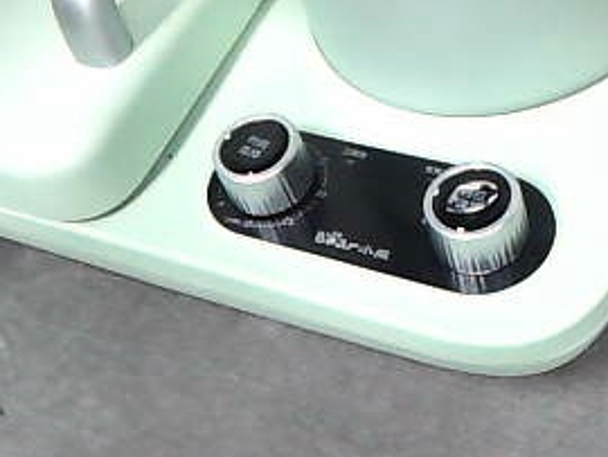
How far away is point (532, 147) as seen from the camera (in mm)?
362

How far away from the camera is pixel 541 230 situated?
33.8cm

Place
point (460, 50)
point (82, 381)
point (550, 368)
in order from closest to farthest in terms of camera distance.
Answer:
1. point (550, 368)
2. point (460, 50)
3. point (82, 381)

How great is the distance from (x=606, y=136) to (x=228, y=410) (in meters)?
0.177

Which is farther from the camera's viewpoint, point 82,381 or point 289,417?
point 82,381

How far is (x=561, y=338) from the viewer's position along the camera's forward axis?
320 millimetres

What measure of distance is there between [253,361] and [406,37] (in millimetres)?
141

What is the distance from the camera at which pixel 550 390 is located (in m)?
0.363

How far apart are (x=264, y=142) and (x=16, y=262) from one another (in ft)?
0.532

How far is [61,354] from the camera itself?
436 mm

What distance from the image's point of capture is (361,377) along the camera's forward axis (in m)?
0.389

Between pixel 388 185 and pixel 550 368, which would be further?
pixel 388 185

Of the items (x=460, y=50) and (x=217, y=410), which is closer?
(x=460, y=50)

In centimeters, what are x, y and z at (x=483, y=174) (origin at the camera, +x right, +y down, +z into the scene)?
(6.0, -1.8, 33.7)

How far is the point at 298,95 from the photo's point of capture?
411 millimetres

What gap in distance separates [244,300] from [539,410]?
0.116 m

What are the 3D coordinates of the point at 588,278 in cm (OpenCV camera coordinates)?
(9.3, 1.6, 32.5)

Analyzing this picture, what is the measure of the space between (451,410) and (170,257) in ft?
0.391

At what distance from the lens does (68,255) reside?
0.425 m

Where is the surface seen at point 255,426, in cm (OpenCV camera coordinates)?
(-1.9, 7.6, 38.9)

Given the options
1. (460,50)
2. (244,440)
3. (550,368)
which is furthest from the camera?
(244,440)

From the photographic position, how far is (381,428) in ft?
1.223

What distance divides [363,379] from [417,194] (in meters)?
0.077
